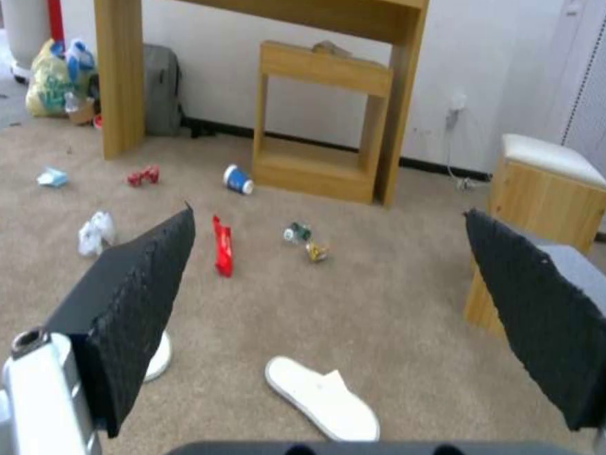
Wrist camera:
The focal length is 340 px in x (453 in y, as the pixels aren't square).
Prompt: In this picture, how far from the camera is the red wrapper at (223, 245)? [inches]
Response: ~42.7 in

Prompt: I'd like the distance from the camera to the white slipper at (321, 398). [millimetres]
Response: ~705 mm

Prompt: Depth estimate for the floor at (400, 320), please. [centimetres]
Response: ~97.7 cm

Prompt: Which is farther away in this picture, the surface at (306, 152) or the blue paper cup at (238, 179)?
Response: the surface at (306, 152)

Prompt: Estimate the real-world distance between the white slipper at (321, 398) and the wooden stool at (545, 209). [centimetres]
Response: ~69.0 cm

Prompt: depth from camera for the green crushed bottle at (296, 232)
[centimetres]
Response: ~123.1 cm

